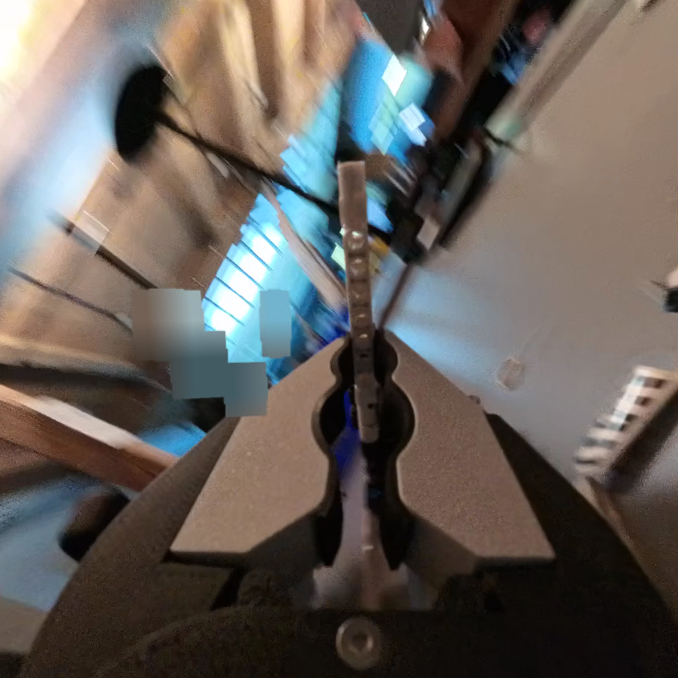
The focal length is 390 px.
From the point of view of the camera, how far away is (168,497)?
2.89 inches

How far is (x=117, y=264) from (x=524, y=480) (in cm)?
540.5

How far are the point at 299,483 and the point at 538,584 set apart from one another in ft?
0.143

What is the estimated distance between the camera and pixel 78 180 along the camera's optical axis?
240.9 centimetres

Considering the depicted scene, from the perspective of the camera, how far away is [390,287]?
0.949 m

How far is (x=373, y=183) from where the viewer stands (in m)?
4.432

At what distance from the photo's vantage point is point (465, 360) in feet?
0.917

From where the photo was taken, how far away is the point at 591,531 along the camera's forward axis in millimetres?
62

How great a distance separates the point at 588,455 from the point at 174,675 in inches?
4.68

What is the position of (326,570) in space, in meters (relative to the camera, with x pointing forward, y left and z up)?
(0.352, 0.009, -0.218)

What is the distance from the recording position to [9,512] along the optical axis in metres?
4.043

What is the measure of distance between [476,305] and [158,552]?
11.67 inches

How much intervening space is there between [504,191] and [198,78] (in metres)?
5.411

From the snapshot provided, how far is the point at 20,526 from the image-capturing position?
4020 mm

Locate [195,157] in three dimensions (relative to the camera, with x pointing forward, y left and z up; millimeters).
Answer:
(5276, 1743, 2234)

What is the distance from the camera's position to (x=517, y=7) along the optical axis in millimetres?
1594

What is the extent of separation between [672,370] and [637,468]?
3.1cm

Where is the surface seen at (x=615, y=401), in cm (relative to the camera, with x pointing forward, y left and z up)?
(12.4, -9.3, -2.1)
